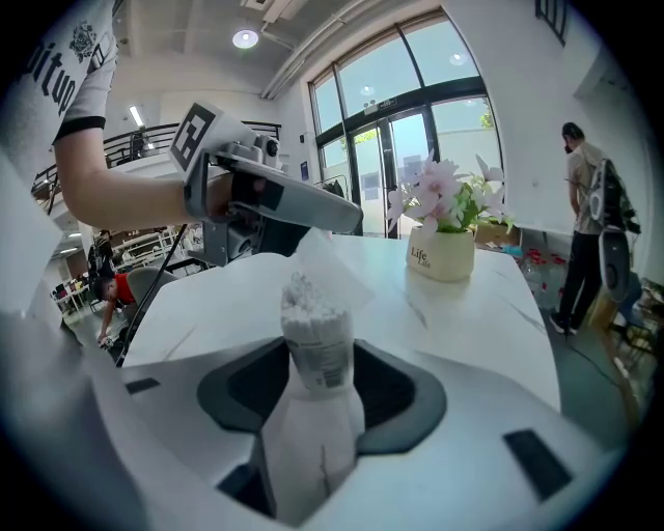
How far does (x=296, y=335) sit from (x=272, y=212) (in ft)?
0.288

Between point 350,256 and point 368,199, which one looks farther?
point 368,199

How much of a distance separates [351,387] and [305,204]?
0.138 meters

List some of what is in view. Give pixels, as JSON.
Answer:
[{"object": "person", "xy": [586, 228]}, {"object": "container", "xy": [313, 315]}]

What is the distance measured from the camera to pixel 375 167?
8.509ft

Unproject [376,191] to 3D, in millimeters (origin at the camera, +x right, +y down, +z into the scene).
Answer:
(998, -1417, 2766)

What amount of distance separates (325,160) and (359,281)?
4.036 meters

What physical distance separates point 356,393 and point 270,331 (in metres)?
0.116

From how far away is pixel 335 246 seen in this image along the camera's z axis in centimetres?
53.4

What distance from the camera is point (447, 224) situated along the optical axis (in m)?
0.180

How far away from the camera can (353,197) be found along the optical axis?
311.4 centimetres

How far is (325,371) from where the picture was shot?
8.6cm

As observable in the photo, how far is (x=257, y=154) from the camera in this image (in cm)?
12.0

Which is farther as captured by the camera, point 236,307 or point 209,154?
point 236,307

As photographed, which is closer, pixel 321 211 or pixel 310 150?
pixel 321 211

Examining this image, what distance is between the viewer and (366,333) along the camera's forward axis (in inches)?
5.93

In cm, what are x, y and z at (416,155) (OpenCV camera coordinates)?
(148.3, -176.7, 199.4)

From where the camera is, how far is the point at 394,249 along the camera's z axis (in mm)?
411
